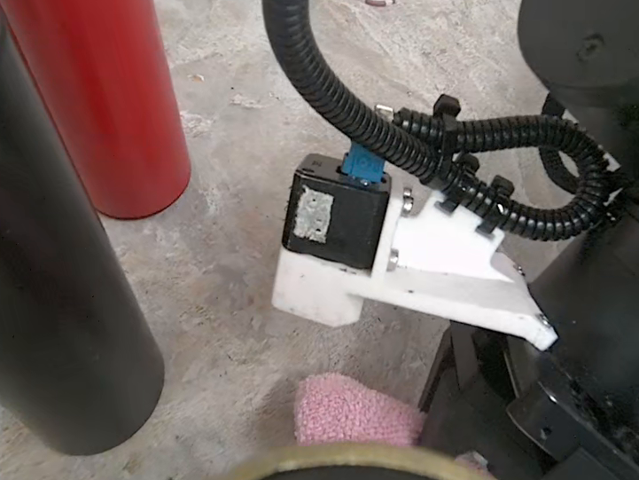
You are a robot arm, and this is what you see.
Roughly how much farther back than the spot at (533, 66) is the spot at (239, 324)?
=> 16.4cm
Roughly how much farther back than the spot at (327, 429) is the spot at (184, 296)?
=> 8.5cm
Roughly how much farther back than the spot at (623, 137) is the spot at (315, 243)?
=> 4.3cm
